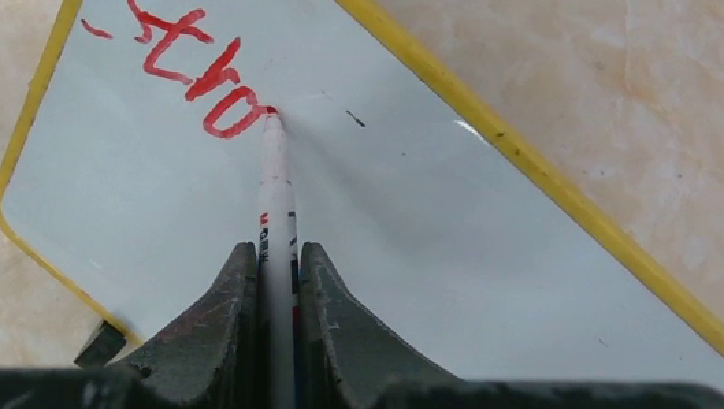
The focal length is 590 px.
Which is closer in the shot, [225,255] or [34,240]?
[225,255]

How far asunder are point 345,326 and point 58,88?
17.1cm

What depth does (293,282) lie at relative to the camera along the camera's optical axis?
0.381 ft

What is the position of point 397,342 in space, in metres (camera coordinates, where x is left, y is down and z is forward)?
(-0.005, 0.019, 0.085)

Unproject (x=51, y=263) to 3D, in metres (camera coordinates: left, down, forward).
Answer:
(0.150, 0.029, 0.272)

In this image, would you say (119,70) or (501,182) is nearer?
(501,182)

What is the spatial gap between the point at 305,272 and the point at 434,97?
7.0cm

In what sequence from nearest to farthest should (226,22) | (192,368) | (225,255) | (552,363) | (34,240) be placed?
(192,368), (226,22), (552,363), (225,255), (34,240)

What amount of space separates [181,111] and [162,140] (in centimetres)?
1.8

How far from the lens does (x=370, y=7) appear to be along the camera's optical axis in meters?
0.15

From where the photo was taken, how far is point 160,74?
190 millimetres

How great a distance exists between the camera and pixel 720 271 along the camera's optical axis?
401 millimetres

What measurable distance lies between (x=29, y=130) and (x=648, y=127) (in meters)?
0.35

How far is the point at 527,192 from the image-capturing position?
0.17 meters

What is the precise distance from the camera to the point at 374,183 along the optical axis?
0.626 feet

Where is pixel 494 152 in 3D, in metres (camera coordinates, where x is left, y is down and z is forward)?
(-0.036, -0.014, 0.167)

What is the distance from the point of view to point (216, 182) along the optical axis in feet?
0.70

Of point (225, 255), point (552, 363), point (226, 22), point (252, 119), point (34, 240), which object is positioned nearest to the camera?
point (226, 22)

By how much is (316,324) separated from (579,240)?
110mm

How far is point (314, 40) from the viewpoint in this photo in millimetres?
165

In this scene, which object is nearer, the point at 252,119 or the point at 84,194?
the point at 252,119

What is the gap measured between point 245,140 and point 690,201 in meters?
0.32

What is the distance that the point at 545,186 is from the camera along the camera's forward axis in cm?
16.9
